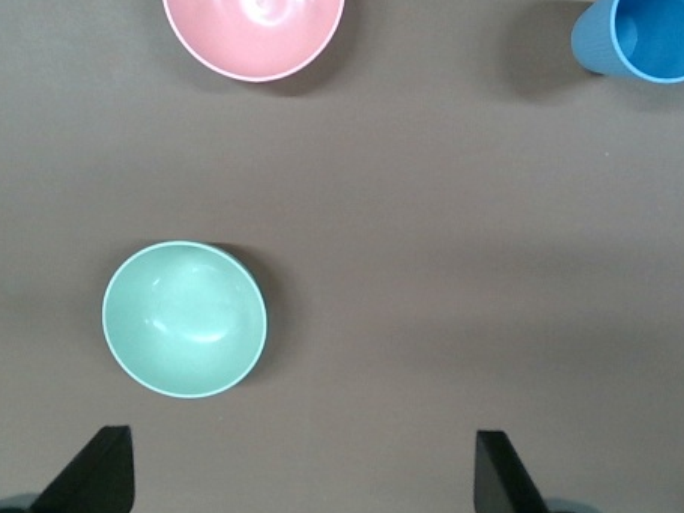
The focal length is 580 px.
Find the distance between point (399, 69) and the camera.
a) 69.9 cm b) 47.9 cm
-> b) 47.9 cm
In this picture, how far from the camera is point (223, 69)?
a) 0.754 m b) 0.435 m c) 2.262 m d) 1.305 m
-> b) 0.435 m
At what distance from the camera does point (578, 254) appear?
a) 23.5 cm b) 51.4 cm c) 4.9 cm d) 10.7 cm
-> b) 51.4 cm
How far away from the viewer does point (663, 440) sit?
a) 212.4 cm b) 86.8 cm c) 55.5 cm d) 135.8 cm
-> c) 55.5 cm
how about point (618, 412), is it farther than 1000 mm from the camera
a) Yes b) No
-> b) No
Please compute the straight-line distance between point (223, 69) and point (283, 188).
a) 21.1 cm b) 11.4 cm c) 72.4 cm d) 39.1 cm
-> b) 11.4 cm
